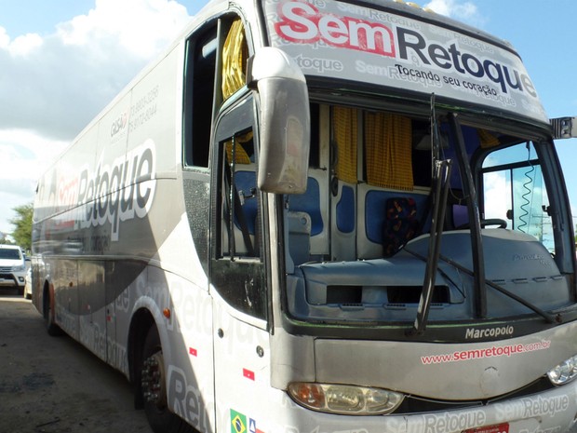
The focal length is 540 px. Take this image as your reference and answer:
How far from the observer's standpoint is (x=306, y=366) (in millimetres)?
2783

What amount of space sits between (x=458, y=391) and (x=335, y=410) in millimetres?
730

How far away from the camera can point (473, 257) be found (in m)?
3.22

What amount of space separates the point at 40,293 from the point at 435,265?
10.1m

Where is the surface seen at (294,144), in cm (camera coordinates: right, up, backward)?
(3, 33, -252)

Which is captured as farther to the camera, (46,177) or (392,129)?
(46,177)

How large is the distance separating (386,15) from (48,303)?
29.0 ft

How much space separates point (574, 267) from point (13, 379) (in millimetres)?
6493

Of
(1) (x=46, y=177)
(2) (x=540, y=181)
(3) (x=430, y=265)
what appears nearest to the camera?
(3) (x=430, y=265)

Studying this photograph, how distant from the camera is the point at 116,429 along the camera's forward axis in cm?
510

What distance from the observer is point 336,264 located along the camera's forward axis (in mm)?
3201

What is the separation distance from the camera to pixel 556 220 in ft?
13.2

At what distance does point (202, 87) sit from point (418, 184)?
6.53 feet

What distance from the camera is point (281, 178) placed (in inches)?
97.9

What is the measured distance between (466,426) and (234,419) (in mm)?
1329

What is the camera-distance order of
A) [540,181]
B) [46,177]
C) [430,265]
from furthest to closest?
1. [46,177]
2. [540,181]
3. [430,265]

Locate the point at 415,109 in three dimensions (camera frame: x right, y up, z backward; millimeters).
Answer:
(795, 669, -3406)

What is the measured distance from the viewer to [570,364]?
3.52 meters

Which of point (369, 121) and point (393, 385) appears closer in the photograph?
point (393, 385)

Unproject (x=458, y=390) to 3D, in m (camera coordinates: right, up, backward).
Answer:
(0.94, -0.97, -3.03)

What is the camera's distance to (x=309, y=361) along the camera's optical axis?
2.79m

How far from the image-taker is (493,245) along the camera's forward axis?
11.8 ft

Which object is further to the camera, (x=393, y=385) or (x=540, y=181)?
(x=540, y=181)
